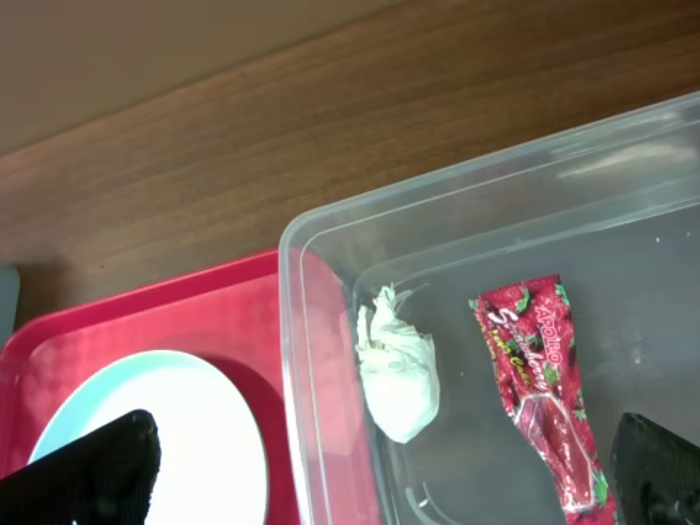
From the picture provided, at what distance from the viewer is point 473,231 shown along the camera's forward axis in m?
0.293

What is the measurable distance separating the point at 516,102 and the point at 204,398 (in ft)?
1.026

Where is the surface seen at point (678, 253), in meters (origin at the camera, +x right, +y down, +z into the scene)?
(0.199, -0.006, 0.270)

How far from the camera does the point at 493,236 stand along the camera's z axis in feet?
0.986

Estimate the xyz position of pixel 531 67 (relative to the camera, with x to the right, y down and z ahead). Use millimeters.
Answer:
(142, -152, 356)

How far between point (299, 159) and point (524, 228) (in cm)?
19.3

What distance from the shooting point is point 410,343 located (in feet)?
0.891

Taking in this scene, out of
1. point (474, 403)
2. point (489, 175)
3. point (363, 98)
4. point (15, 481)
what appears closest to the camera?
point (15, 481)

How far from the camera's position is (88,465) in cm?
7.6

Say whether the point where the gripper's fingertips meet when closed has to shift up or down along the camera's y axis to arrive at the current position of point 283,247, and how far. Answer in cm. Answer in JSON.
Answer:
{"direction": "up", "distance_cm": 4.2}

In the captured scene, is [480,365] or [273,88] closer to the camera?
[480,365]

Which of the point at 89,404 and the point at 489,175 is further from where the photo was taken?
the point at 89,404

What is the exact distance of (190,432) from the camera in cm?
33.2

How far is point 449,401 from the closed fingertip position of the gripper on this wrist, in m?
0.203

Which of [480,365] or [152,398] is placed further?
[152,398]

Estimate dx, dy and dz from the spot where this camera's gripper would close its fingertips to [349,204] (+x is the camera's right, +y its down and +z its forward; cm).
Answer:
(-0.7, -6.4, 14.5)

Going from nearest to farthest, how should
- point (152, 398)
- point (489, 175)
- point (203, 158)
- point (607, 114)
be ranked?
point (489, 175) → point (607, 114) → point (152, 398) → point (203, 158)

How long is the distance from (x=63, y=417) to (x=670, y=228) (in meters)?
0.429

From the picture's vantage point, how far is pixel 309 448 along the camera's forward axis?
0.667ft

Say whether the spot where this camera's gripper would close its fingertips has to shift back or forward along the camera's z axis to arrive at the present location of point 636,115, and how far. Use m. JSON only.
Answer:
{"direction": "forward", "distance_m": 0.111}

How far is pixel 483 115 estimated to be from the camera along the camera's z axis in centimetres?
35.4

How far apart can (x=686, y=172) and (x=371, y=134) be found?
0.727 feet

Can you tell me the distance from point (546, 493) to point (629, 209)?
0.577 feet

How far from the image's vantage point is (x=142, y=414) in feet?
0.308

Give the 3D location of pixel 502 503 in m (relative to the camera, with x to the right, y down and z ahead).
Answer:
(0.085, 0.134, 0.256)

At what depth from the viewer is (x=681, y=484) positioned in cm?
7.0

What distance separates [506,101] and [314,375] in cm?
25.7
